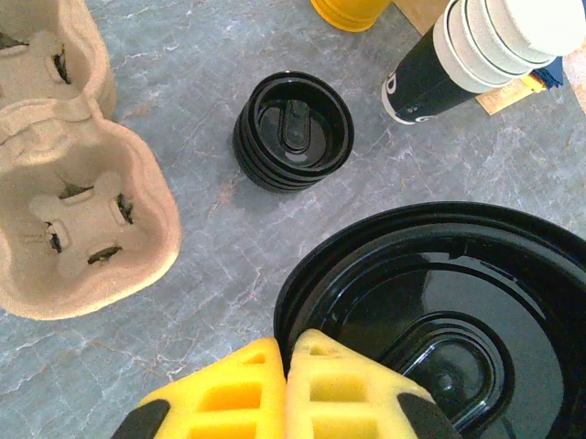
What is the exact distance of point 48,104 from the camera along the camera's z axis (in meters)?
0.204

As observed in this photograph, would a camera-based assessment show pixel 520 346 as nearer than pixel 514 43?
Yes

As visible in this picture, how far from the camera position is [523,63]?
27.0 cm

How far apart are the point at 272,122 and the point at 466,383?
0.239 meters

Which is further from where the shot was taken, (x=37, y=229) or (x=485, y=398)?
(x=37, y=229)

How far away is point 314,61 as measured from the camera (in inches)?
14.85

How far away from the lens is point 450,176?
1.365 feet

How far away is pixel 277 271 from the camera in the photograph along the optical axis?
1.052 ft

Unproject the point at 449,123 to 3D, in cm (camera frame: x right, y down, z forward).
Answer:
(19.3, -11.7, 43.1)

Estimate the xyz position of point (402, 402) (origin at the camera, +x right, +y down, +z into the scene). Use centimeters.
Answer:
(1.9, 3.0, 6.0)

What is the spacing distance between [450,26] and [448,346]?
0.288 metres

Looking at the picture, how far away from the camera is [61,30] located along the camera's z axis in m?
0.219

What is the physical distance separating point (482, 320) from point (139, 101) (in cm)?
30.3

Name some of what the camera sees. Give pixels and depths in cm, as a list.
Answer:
- brown pulp cup carrier (82,229): 23.8 cm

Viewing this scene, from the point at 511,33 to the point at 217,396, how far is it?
30.2 cm

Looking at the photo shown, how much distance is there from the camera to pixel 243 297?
30.5 cm

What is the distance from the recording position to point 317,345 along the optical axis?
8.3 centimetres
